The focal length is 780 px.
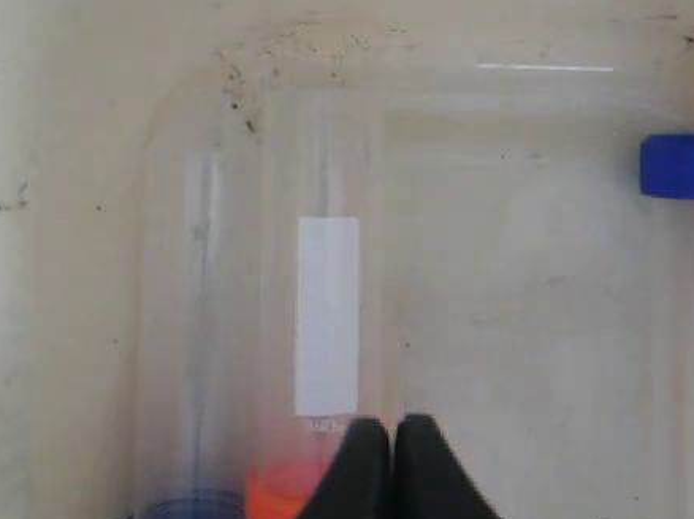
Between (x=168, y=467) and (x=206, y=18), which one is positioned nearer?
(x=206, y=18)

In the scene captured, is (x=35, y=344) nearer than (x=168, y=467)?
Yes

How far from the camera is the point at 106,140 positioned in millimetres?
174

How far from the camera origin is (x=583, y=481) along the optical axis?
195 millimetres

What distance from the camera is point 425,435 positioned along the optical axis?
0.109 meters

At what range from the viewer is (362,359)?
20.1 centimetres

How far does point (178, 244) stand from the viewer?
0.201 m

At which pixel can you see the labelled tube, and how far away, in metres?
(328,317), 0.201 metres

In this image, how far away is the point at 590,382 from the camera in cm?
19.2

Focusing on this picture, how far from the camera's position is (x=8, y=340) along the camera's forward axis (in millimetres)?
149

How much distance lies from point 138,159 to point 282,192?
0.115ft

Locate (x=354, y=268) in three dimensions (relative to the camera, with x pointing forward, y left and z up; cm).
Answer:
(19.8, -0.2, -0.2)

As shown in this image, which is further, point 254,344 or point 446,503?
point 254,344

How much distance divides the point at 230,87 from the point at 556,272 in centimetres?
9.3

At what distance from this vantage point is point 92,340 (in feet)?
0.589

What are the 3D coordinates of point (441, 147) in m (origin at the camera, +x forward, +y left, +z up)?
(0.191, -0.023, 0.027)

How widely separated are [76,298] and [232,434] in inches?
2.34

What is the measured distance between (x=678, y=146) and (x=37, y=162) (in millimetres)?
128
